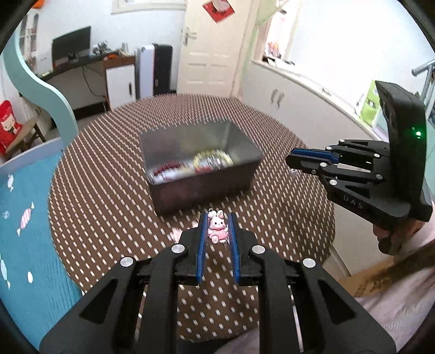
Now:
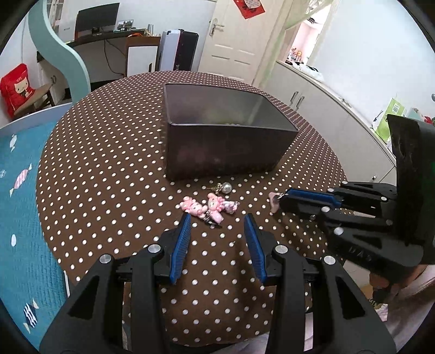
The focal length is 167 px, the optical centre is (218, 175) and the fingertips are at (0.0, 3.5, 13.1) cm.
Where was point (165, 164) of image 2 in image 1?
[153, 204]
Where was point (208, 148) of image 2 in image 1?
[186, 185]
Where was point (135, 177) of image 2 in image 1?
[132, 218]
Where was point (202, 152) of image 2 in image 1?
[182, 189]
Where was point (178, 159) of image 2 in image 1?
[160, 201]
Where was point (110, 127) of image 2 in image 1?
[101, 172]
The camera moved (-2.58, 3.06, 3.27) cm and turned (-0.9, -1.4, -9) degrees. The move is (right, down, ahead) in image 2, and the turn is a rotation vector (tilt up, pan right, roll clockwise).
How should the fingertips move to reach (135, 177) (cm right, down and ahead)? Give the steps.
Same point in image 1: (132, 218)
Lens distortion: too large to triangulate
Depth ~ 15.6 cm
Right of the camera ~ -8.4 cm
Down from the camera ~ 0.2 cm
From the fingertips = (right, down, depth) - fingertips = (-8.4, 0.2, 15.6) - (0.0, 3.5, 13.1) = (-8.4, -3.3, 2.5) cm
Is that point where the fingertips would close? no
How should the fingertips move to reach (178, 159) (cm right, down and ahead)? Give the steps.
Same point in image 1: (160, 201)
Lens distortion: small
Without the rotation = (160, 201) rotated by (0.9, 1.4, 9) degrees = (162, 189)
Disparity in y = 189 - 159 = 30 px
Pixels from centre = 189 - 175 = 14 px
Depth = (focal length * move down - pixels from centre * move ahead) / disparity = (167 * 3.06 - 14 * 3.27) / 30 = (511.02 - 45.78) / 30 = 465.24 / 30 = 15.5 cm
Right of the camera = (x - centre x) * depth / focal length = (178 - 218) * 15.5 / 167 = -3.7 cm
Down from the camera = (y - centre y) * depth / focal length = (159 - 175) * 15.5 / 167 = -1.5 cm
From the fingertips = (right, down, depth) - fingertips = (-3.7, -1.5, 15.5) - (0.0, 3.5, 13.1) = (-3.7, -5.0, 2.4) cm
Is that point where the fingertips would close? no
